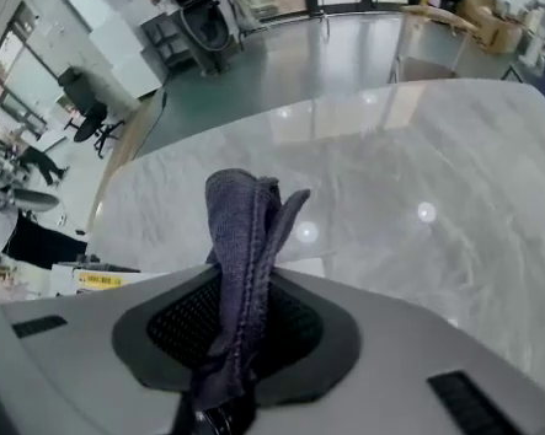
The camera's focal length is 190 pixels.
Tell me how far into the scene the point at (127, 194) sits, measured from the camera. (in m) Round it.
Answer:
0.27
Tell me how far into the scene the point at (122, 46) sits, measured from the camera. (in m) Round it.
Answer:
0.99
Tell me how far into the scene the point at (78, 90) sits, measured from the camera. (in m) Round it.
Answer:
1.18
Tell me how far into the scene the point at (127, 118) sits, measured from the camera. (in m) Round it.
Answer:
1.84
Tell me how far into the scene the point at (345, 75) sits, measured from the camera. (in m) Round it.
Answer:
1.20
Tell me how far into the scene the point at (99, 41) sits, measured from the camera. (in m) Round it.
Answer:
0.83
